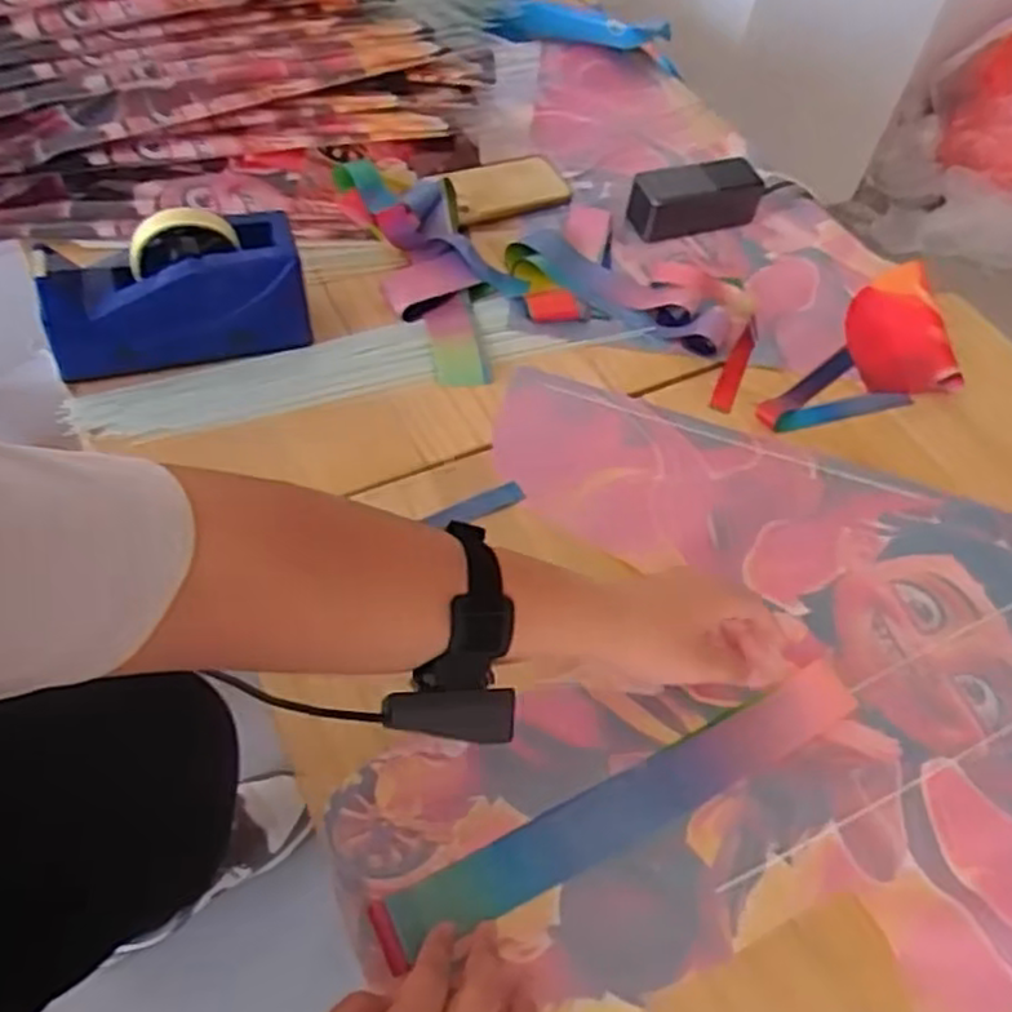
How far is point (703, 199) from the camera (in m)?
0.889
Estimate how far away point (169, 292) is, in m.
0.679
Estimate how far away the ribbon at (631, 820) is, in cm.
55.0
